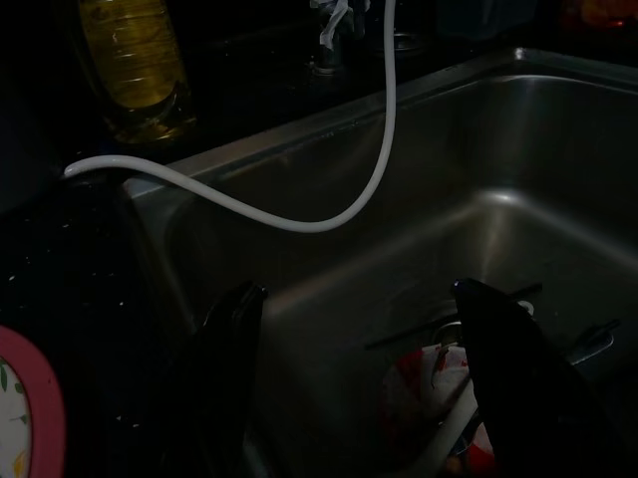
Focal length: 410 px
Give an estimate of the distance between the surface at 400,391 and the surface at 449,179. Answer in cm. Return JSON.
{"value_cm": 30}

Give an estimate of the distance between the surface at 512,213 and the surface at 156,155. Answer in cm. Return JSON.
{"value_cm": 45}

Give an estimate of the distance between the surface at 453,259 and the surface at 442,391. Answer in cm. Return JSON.
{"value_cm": 20}

Work out how far the surface at 258,170 is from the camera's viewpoint. Answer in cm. Return JSON.
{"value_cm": 39}

Let me know the depth of the surface at 400,391. Answer in cm. Return JSON.
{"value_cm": 36}

Does the camera see the surface at 453,259 at a greater distance than the surface at 442,391? Return JSON.
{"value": true}

